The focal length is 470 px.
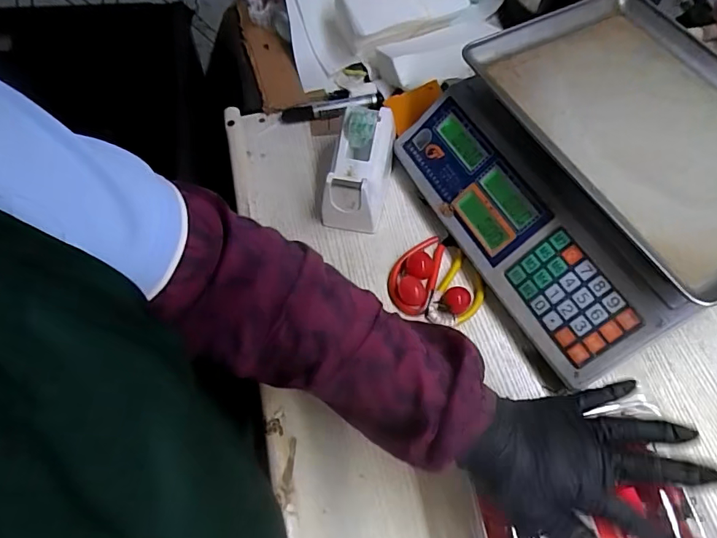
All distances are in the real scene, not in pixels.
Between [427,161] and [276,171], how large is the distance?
7.63 inches

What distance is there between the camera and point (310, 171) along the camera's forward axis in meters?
0.586

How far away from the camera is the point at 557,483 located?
291 mm

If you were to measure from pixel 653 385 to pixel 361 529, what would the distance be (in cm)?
29.9

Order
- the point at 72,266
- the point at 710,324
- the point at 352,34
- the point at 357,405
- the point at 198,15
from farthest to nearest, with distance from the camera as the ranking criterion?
the point at 198,15 → the point at 352,34 → the point at 710,324 → the point at 357,405 → the point at 72,266

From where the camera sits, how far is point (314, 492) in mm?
408

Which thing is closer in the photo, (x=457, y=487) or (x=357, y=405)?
(x=357, y=405)

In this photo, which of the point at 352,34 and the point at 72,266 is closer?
the point at 72,266

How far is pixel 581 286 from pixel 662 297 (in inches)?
2.48

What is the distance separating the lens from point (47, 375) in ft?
0.642

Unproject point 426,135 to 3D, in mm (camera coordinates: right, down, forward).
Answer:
(79, -153, 534)

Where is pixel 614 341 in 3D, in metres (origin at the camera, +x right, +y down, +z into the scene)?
(0.219, 0.062, 0.386)

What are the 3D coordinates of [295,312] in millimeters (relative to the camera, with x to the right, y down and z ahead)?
(-39, 28, 299)

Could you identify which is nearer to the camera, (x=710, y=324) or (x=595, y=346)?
(x=595, y=346)

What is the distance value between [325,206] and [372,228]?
58 millimetres

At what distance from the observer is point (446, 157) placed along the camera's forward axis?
50.7cm

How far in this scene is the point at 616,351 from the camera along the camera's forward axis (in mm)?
387

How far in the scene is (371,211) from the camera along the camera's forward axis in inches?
19.65

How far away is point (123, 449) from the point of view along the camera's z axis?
216mm

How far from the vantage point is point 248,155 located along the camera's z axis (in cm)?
60.6

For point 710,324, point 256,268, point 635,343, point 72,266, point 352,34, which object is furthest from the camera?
point 352,34

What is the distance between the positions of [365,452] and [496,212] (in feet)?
0.870

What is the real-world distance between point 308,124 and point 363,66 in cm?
11.9
